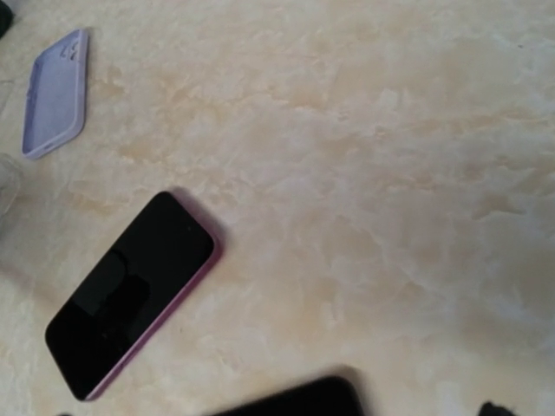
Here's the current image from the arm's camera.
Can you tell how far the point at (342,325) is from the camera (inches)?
9 in
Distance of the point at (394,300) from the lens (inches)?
9 in
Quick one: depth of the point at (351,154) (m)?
0.27 m
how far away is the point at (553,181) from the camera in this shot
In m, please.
0.22 m
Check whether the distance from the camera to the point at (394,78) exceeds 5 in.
Yep
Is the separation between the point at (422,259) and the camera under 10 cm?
Nope
